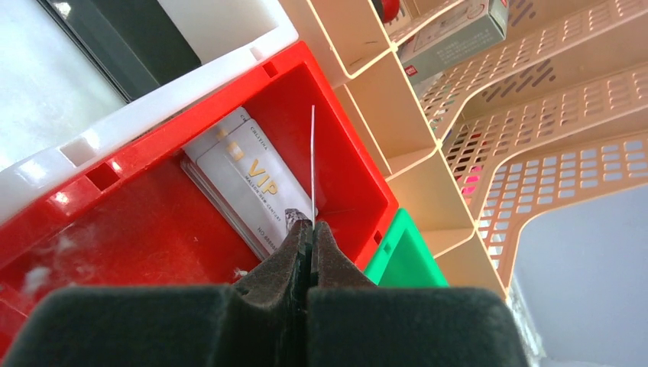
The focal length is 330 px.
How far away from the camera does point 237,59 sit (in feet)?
0.490

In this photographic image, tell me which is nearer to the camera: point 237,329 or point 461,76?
point 237,329

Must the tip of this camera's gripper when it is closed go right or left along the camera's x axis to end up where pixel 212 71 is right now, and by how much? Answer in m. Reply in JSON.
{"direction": "left", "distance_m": 0.043}

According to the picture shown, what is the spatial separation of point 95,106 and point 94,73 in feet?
0.061

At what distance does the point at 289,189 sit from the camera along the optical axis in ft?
0.774

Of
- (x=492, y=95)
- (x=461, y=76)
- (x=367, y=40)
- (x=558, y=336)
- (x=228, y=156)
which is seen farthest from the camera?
(x=558, y=336)

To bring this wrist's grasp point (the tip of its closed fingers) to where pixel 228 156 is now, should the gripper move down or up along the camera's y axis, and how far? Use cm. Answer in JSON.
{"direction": "up", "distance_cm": 3.7}

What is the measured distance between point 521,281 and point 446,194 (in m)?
0.440

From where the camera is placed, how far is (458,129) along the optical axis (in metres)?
0.462

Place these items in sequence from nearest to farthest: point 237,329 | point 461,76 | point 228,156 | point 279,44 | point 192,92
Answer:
1. point 237,329
2. point 192,92
3. point 279,44
4. point 228,156
5. point 461,76

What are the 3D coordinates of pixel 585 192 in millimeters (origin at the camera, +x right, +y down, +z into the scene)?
(279, 7, 352)

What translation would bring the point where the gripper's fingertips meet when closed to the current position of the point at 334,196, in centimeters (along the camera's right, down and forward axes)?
(1.1, -1.1, 8.4)

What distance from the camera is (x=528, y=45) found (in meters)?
0.355

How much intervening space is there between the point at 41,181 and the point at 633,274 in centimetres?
67.1

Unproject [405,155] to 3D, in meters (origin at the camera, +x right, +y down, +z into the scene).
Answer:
(0.063, -0.024, 0.265)

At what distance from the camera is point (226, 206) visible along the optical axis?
206 mm

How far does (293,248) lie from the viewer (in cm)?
10.6

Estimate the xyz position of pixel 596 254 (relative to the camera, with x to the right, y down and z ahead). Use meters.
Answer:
(0.410, 0.105, 0.496)

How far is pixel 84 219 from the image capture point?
160 mm

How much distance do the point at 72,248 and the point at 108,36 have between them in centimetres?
11.3

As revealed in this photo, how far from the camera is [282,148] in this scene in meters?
0.229

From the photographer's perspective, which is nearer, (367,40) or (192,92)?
(192,92)

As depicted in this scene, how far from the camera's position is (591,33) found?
0.279 m

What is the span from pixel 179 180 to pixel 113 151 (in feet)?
0.293

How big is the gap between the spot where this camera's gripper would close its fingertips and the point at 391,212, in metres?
0.079

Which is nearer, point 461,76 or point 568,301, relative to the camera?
point 461,76

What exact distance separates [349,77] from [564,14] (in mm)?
327
